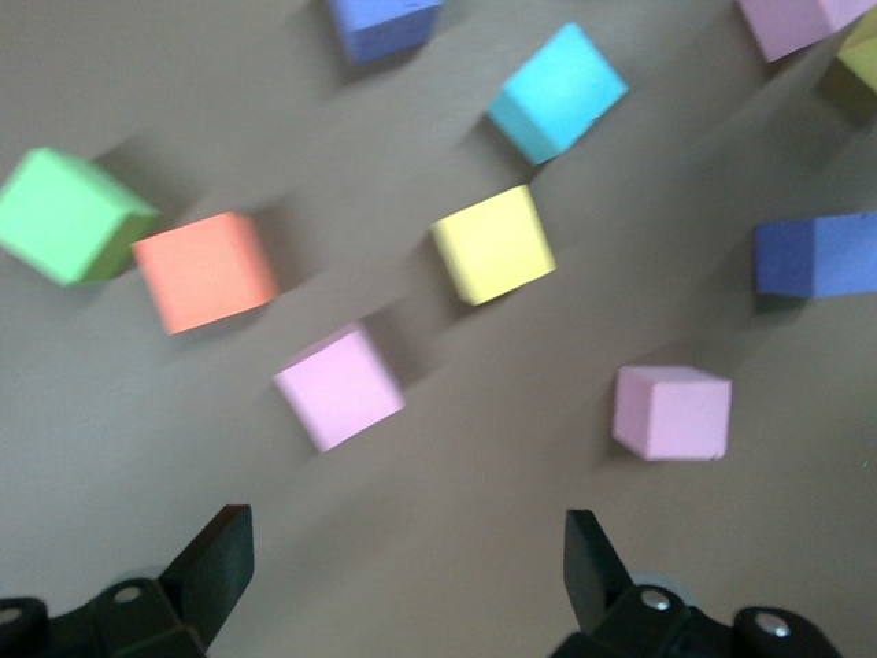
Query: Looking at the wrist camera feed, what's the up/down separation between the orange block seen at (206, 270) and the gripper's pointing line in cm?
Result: 8.8 centimeters up.
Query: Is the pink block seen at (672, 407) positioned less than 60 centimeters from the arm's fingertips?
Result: Yes.
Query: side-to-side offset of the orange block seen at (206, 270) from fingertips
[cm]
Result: 14.1 centimeters left.
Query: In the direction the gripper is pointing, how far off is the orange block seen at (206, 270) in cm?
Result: About 18.2 centimeters.
